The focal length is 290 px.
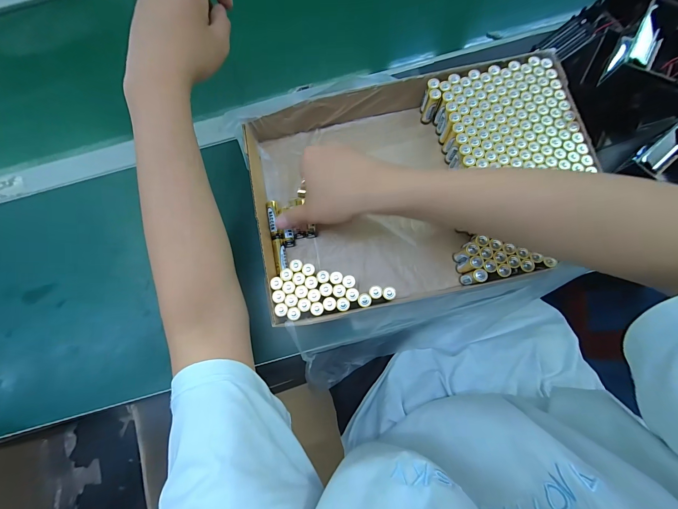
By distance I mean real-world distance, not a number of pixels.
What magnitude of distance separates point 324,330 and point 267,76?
1064 millimetres

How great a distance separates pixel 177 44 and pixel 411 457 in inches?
16.92

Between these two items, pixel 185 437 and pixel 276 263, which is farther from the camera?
pixel 276 263

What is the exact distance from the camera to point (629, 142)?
14.74 inches

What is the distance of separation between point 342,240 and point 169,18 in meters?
0.272

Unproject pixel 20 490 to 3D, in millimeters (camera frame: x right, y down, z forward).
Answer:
(-542, 402, 500)

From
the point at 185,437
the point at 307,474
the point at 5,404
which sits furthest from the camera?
the point at 5,404

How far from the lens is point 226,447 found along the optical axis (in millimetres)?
214

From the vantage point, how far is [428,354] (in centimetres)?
39.9

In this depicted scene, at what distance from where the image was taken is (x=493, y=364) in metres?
0.376

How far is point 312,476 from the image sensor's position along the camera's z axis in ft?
0.908

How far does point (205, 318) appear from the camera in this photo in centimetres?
28.5

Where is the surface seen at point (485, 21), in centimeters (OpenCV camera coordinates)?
(35.3, -56.2, 70.9)

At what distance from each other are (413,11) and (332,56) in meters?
0.289

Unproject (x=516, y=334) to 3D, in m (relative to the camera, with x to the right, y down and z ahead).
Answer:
(0.236, 0.106, 0.391)

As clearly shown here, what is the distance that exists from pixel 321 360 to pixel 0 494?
590 mm

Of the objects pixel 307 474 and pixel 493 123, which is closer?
pixel 307 474

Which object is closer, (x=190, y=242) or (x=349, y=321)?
(x=190, y=242)

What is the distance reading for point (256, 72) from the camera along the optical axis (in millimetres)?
1057

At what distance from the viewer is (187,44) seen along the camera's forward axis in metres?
0.282

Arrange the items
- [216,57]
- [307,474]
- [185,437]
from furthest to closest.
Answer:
[216,57] → [307,474] → [185,437]

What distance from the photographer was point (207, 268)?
292 millimetres

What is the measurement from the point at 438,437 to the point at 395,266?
0.608 ft
